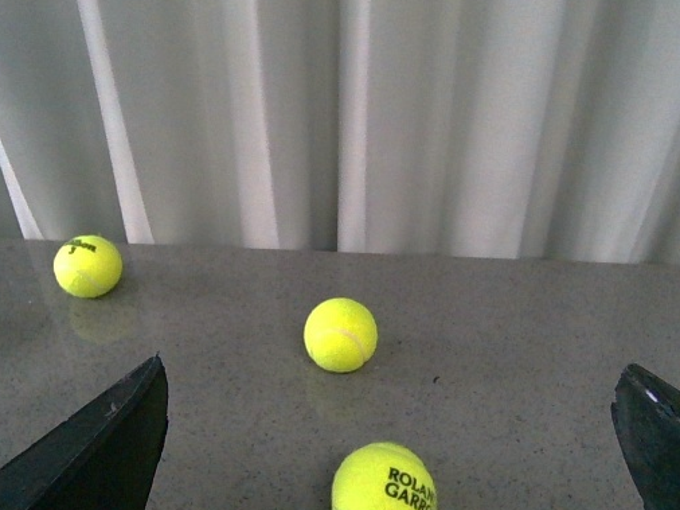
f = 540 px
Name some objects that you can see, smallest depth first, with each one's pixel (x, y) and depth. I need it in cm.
yellow tennis ball: [340, 334], 47.5 cm
yellow tennis ball: [86, 265], 56.2 cm

